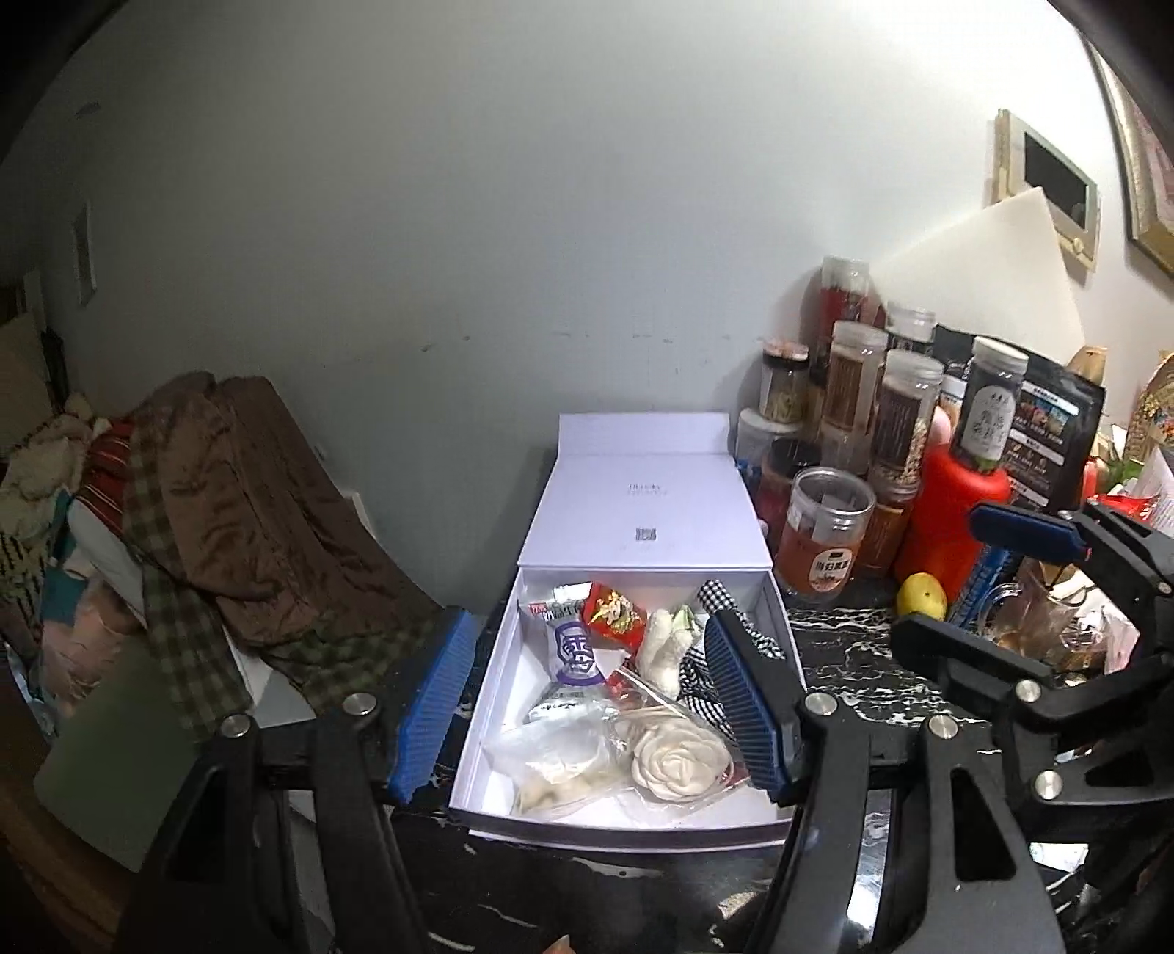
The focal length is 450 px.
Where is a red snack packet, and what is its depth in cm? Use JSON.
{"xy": [615, 617], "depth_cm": 35.7}
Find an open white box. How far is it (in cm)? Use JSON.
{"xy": [780, 632], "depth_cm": 32.5}
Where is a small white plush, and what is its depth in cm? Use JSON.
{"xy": [665, 646], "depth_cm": 30.1}
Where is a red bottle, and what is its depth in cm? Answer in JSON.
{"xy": [954, 514], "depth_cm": 31.6}
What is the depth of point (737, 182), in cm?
40.7
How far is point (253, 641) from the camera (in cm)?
51.3
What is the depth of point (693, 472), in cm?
51.5
